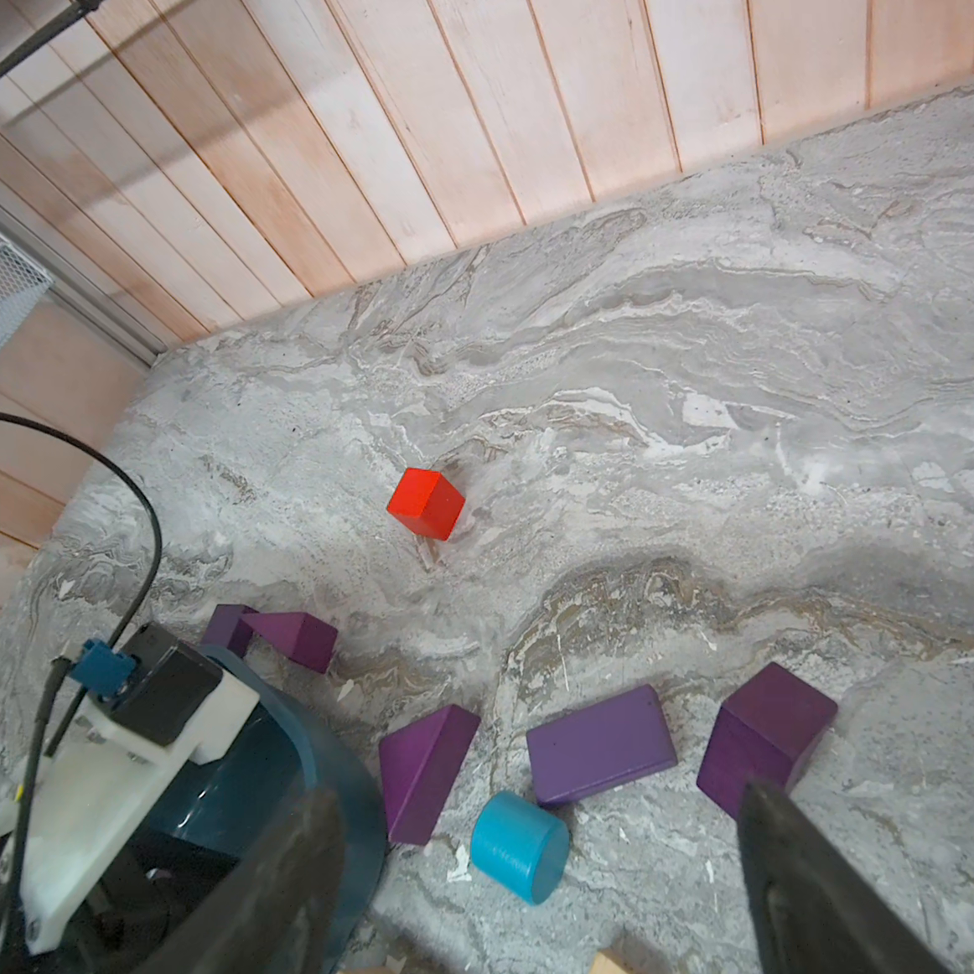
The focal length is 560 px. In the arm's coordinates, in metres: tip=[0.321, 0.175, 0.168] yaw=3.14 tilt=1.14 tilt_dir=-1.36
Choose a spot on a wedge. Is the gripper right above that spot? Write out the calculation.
Wedge: at (427, 765)
Going straight down, the gripper lands at: (729, 883)
Error right in the image ~ -0.121 m
Error up in the image ~ 0.043 m
Image right, in the arm's axes = (cos(yaw), sin(yaw)) = (cos(3.14), sin(3.14)) = (-1.000, 0.002)
Image up, in the arm's axes = (-sin(yaw), cos(yaw)) = (-0.002, -1.000)
Move = error right * image right + error up * image up = -0.121 * (-1.000, 0.002) + 0.043 * (-0.002, -1.000) = (0.121, -0.043) m
Target = tip + move = (0.321, 0.175) + (0.121, -0.043) = (0.442, 0.132) m
Length of the move = sqrt(0.121**2 + (-0.043)**2) = 0.128 m
Lined up (within 0.02 m)? 0.128 >= 0.02, so no
